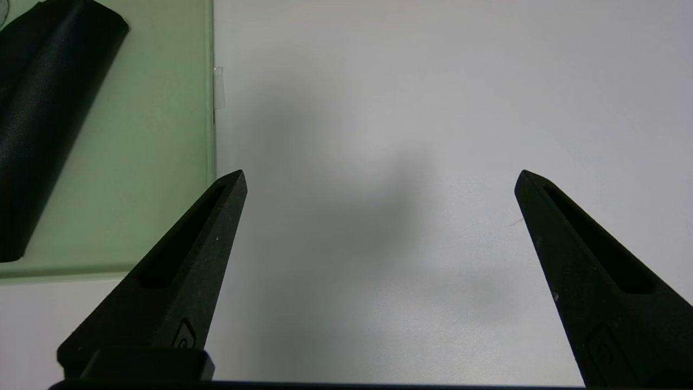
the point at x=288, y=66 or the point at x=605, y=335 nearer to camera the point at x=605, y=335
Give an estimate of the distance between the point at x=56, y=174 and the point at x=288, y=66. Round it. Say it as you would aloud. eighteen centimetres
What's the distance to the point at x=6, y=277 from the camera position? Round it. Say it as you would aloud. twenty-four centimetres
